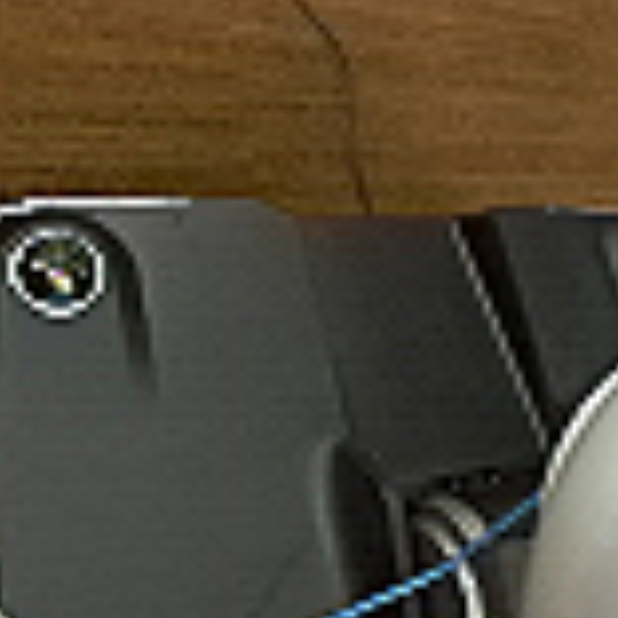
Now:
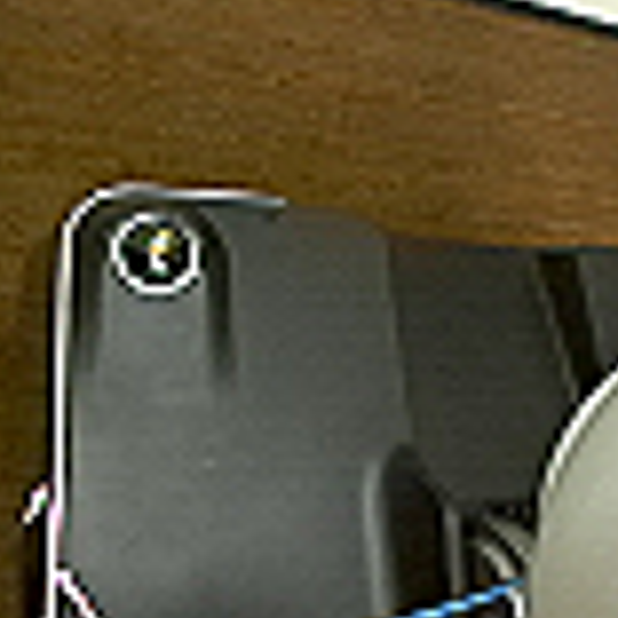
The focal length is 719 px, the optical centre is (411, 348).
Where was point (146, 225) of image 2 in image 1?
[43, 242]
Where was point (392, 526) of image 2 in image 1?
[335, 517]
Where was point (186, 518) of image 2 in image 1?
[122, 539]
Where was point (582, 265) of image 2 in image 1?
[502, 227]
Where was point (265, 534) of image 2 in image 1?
[207, 543]
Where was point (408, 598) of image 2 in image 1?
[365, 583]
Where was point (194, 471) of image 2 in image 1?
[125, 490]
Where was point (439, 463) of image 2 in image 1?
[379, 446]
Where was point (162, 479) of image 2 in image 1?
[92, 502]
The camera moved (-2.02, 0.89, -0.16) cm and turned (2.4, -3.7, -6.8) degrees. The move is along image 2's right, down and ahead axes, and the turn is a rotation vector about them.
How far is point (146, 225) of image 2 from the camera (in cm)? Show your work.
Same point in image 1: (43, 242)
Lens distortion: small
Corrected for the turn = (43, 242) rotated by (-2.4, 3.7, 6.8) degrees = (114, 237)
Shift in x = 114 − 146 = -32 px
Pixels from centre = 114 − 411 = -297 px
Depth = (focal length × move right − pixels from centre × move ahead) / shift = (719 × (-2.02) − (-297) × (-0.16)) / (-32) = (-1452.38 − 47.52) / (-32) = -1499.9 / (-32) = 46.9 cm
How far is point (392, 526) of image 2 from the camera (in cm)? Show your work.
Same point in image 1: (335, 517)
Lens distortion: small
Corrected for the turn = (335, 517) rotated by (-2.4, 3.7, 6.8) degrees = (360, 540)
Shift in x = 360 − 392 = -32 px
Pixels from centre = 360 − 411 = -51 px
Depth = (focal length × move right − pixels from centre × move ahead) / shift = (719 × (-2.02) − (-51) × (-0.16)) / (-32) = (-1452.38 − 8.16) / (-32) = -1460.54 / (-32) = 45.6 cm
